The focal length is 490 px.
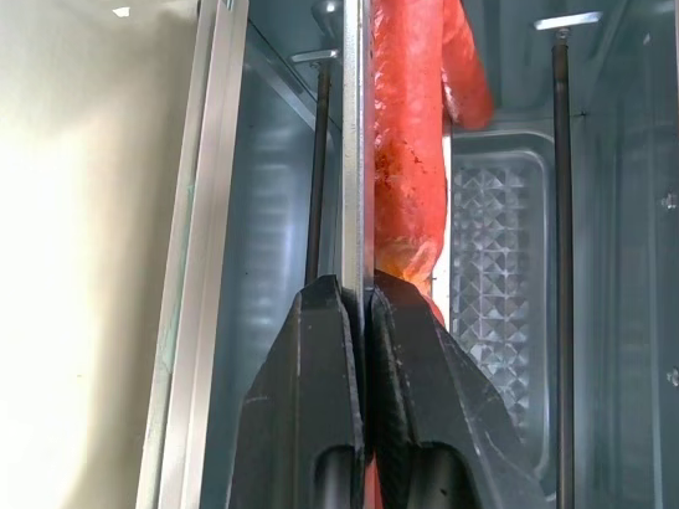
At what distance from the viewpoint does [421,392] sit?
0.06m

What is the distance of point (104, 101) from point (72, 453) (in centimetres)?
13.6

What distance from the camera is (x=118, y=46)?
199mm

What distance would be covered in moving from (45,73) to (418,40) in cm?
14.0

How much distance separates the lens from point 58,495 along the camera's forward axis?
0.543 feet

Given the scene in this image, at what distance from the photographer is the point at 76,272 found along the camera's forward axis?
0.18 metres

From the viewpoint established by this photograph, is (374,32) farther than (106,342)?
No

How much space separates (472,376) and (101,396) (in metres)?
0.17

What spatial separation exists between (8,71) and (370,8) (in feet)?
0.42

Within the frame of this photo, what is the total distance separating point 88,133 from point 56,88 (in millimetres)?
19

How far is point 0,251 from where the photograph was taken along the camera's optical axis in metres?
0.15

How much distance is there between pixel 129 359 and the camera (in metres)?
0.20

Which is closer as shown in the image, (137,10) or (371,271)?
(371,271)

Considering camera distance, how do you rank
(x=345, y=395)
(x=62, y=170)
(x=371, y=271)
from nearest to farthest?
(x=345, y=395) → (x=371, y=271) → (x=62, y=170)

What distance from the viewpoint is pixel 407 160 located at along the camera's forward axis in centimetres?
9.6

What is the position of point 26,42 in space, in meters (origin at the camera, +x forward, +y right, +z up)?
(0.159, -0.107, 0.072)

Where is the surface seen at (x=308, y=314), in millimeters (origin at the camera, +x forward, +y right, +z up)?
(75, -5, -9)

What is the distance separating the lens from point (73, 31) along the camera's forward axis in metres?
0.18

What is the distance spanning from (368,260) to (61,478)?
152 mm

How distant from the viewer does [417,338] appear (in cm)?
6.9

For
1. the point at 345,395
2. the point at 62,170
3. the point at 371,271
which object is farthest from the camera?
the point at 62,170

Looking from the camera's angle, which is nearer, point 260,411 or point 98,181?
point 260,411

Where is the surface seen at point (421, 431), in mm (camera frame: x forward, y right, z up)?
(58, 10, -21)
